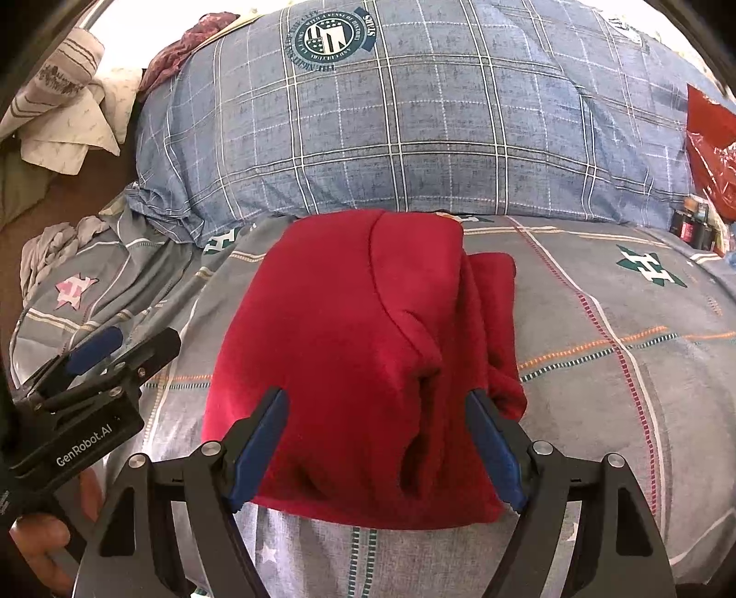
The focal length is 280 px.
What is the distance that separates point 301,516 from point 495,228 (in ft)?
1.186

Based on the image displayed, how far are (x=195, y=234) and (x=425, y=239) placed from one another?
1.596 feet

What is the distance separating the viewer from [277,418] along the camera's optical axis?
9.5cm

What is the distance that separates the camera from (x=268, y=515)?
0.466 feet

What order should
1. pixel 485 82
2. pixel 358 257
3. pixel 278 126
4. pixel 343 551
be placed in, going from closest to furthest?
pixel 343 551 → pixel 358 257 → pixel 485 82 → pixel 278 126

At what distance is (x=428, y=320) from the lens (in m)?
0.151

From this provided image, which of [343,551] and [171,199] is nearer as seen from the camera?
[343,551]

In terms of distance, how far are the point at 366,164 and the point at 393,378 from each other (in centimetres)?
35.2

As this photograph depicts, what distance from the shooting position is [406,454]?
12.4 centimetres

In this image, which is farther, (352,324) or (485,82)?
(485,82)

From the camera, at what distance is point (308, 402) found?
13.5 cm

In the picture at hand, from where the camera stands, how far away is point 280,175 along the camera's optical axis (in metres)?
0.401

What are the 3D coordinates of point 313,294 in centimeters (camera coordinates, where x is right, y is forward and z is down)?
(-4.0, 18.6, -1.3)

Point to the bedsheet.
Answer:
(621, 322)

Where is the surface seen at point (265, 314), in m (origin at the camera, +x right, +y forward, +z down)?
(-0.073, 0.180, 0.001)

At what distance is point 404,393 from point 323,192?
1.242ft

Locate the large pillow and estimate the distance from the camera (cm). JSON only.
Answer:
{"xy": [414, 129], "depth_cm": 34.3}

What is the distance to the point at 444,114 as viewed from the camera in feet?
1.064

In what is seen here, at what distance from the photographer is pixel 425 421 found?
130mm
